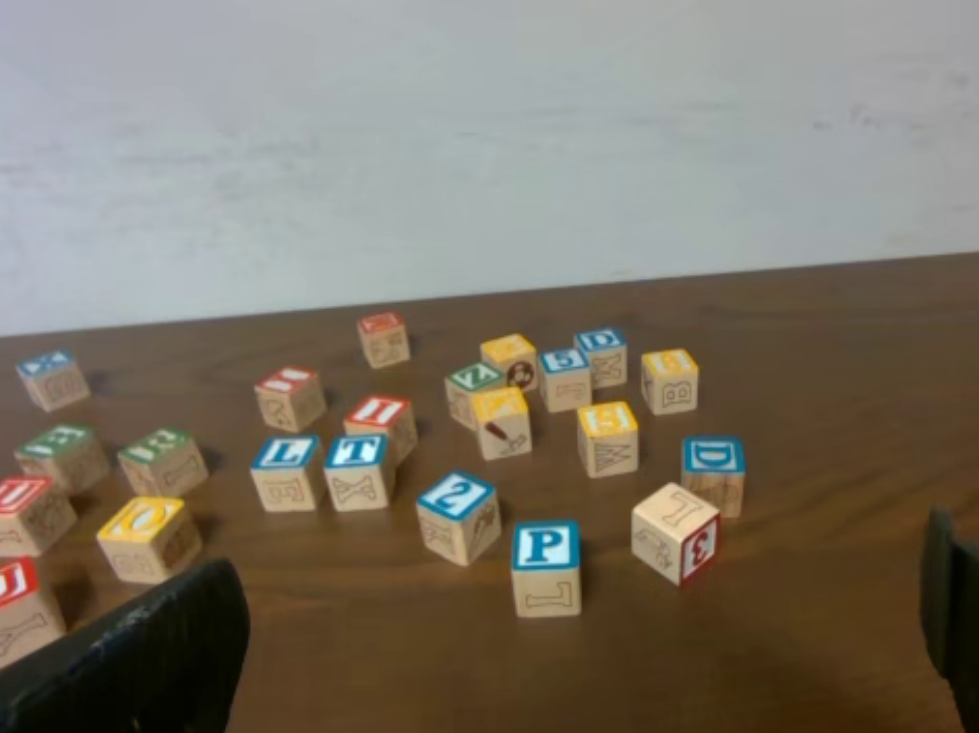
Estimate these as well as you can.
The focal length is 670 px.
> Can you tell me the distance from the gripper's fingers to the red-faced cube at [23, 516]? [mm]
roughly 377 millimetres
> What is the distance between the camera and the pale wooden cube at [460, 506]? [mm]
roughly 326 millimetres
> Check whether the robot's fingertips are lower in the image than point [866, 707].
no
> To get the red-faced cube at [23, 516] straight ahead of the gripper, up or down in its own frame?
down
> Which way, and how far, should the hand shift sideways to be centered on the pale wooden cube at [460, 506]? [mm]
left: 57 millimetres
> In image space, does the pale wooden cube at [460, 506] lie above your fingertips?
yes
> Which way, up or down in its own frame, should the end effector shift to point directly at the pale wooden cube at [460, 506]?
down
